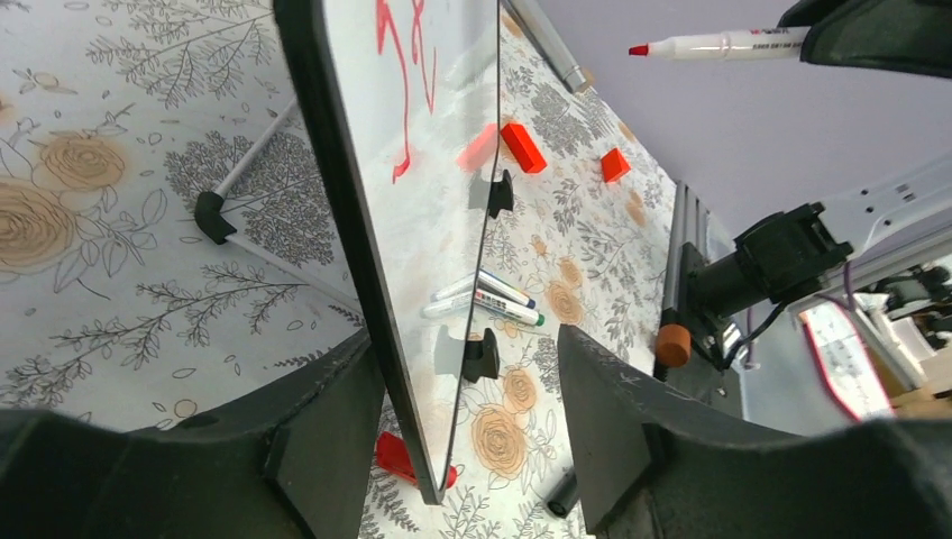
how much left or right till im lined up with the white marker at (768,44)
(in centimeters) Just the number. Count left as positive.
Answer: -10.5
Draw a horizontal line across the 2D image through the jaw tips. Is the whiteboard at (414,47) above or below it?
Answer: above
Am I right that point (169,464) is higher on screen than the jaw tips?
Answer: no
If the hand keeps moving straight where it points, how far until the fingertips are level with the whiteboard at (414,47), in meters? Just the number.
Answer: 0.029
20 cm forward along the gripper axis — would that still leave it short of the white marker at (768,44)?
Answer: no
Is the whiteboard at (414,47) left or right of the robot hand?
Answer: left
